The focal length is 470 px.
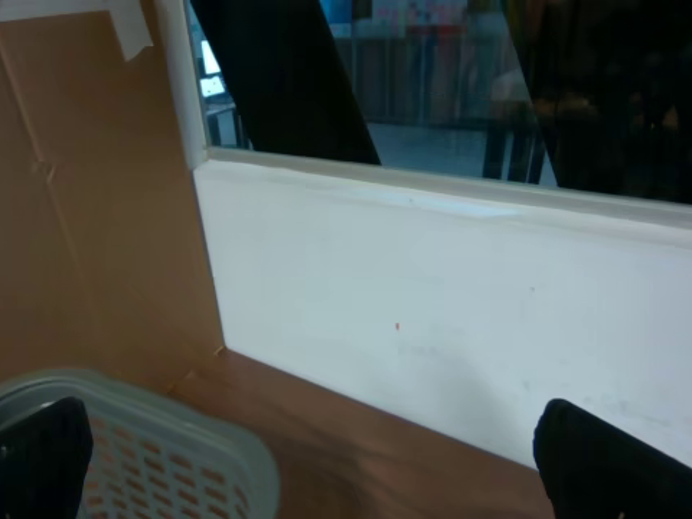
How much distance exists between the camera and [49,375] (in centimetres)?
41.5

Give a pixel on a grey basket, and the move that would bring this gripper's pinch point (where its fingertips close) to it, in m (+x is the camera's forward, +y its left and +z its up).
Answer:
(192, 447), offset (0.274, 0.116, -0.119)

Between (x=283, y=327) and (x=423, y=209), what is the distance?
33.9 centimetres

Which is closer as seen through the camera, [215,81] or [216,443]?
[216,443]

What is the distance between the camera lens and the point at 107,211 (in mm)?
594

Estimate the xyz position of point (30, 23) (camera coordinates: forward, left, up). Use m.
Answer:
(0.465, 0.333, 0.249)

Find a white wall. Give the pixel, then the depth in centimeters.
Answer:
[464, 304], 59.6 centimeters

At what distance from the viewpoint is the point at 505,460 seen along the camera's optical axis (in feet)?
2.191

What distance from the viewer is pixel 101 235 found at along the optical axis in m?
0.593

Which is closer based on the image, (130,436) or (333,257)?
(130,436)

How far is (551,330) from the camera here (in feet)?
1.832

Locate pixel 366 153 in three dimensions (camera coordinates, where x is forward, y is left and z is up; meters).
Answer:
(0.598, -0.025, 0.134)

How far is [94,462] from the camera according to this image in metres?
0.449

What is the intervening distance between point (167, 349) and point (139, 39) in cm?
46.3

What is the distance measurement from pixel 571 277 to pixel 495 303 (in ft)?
0.299

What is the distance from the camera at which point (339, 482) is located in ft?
2.084

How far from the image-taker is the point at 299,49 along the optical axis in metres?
0.578

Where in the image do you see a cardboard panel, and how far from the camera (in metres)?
[5, 216], 0.481 metres

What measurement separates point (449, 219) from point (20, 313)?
515 millimetres

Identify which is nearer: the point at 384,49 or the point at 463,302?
the point at 384,49
